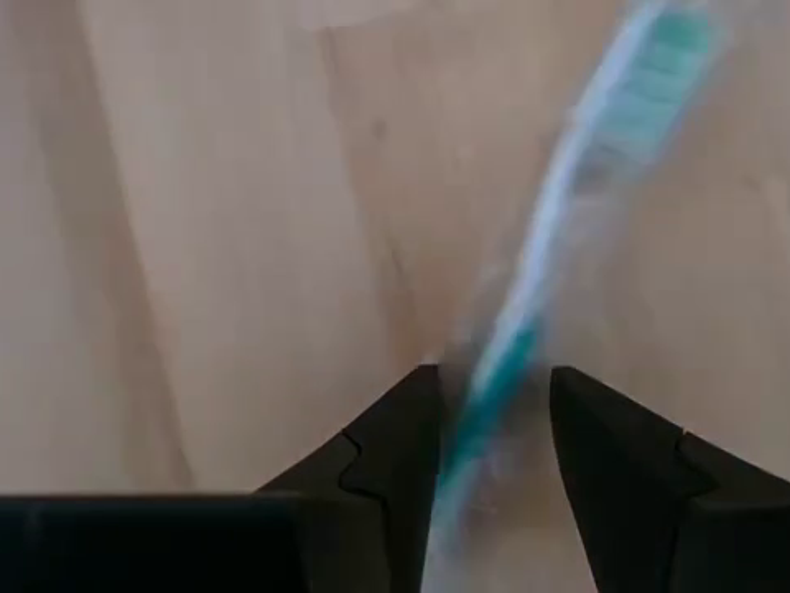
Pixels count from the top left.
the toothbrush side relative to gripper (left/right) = Right
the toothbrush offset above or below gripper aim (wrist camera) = Up: 3 inches
